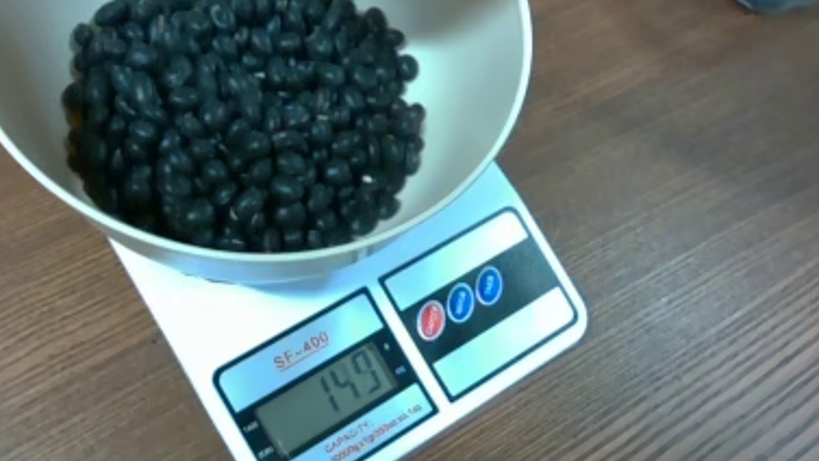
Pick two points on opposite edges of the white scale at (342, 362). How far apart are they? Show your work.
True span ≈ 15.0 cm
Opposite edges: (197, 391), (517, 198)
Apparent span = √((517 − 197)² + (391 − 198)²) = 374 px
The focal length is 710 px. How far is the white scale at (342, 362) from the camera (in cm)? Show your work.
Distance from the camera = focal length × true span / apparent span = 710 × 15.0 / 374 = 28.5 cm
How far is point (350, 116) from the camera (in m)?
0.255
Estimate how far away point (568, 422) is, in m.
0.294
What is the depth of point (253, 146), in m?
0.228
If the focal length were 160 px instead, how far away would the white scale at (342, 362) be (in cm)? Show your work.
Distance from the camera = focal length × true span / apparent span = 160 × 15.0 / 374 = 6.4 cm
